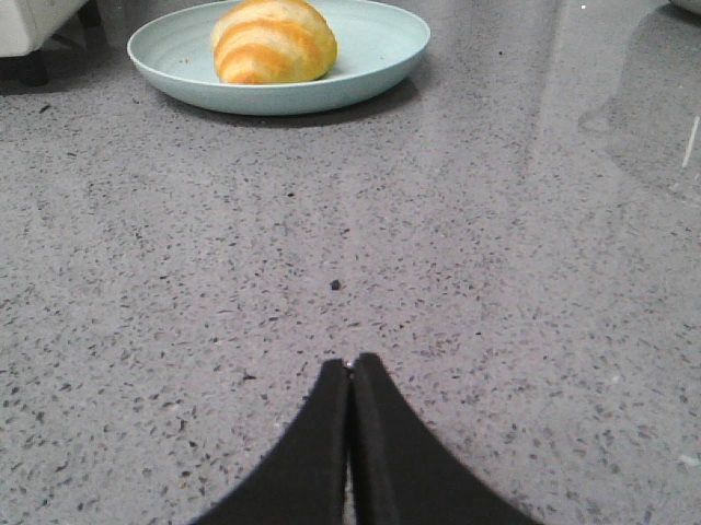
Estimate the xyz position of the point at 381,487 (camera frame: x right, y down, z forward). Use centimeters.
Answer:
(0.3, 3.0, 6.8)

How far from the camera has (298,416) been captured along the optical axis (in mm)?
88

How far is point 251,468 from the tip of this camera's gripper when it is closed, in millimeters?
49

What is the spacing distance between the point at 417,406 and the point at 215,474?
60 millimetres

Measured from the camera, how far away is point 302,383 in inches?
6.61

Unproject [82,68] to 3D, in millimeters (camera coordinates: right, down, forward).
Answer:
(-198, -133, 393)

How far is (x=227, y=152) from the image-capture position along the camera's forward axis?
0.29 meters

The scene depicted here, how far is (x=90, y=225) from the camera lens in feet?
0.77

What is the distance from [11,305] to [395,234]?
0.487 ft

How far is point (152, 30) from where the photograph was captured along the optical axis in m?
0.38

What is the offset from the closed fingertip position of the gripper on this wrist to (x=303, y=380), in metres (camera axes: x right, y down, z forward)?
(-0.017, 0.009, 0.052)

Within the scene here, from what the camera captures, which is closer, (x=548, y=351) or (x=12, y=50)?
(x=548, y=351)

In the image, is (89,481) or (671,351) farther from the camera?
(671,351)

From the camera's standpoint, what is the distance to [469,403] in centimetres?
16.2

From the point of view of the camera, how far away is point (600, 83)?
1.179 ft

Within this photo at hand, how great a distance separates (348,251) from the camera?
22.1cm

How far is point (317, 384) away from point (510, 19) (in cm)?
47.0

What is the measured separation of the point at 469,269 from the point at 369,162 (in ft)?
0.31

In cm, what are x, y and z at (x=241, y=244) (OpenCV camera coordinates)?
(-4.8, -0.3, 22.5)

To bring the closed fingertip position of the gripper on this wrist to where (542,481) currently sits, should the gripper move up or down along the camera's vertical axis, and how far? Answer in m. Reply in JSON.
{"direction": "down", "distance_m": 0.029}

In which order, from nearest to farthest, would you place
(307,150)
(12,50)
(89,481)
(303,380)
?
(89,481)
(303,380)
(307,150)
(12,50)

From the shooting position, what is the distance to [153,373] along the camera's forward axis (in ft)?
0.56

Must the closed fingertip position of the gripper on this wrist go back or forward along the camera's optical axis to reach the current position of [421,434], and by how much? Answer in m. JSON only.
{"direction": "back", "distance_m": 0.036}

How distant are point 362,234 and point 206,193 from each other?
8.2 cm

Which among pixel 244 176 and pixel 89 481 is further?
pixel 244 176

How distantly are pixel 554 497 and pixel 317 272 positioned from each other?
11.1cm

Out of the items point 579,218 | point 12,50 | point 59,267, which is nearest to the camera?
point 59,267
